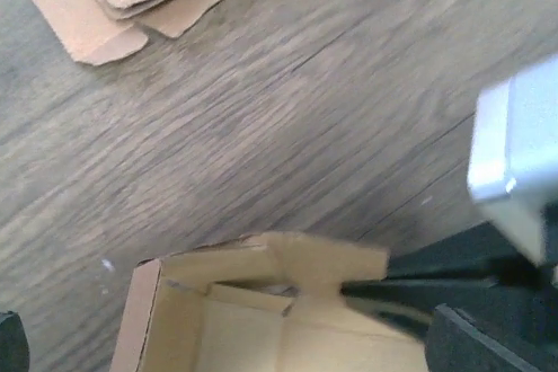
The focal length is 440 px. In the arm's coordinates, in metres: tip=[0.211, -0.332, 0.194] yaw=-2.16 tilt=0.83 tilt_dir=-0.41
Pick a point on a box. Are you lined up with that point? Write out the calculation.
Box: pixel (244, 346)
Spot straight below the gripper: (285, 346)
Gap right in the picture ≈ -0.025 m
Gap up in the picture ≈ 0.000 m
Picture right, in the arm's axes = (cos(yaw), sin(yaw)) = (cos(-2.16), sin(-2.16)) = (-0.556, -0.831)
Picture up, in the arm's axes = (-sin(yaw), cos(yaw)) = (0.831, -0.556)
Move = gap right × picture right + gap up × picture up = -0.025 × (-0.556, -0.831) + 0.000 × (0.831, -0.556) = (0.014, 0.021) m
New position = tip + move = (0.211, -0.332) + (0.014, 0.021) = (0.225, -0.311) m
Distance to move = √(0.014² + 0.021²) = 0.025 m
Lined up (within 0.02 m)? 0.025 ≥ 0.02, so no
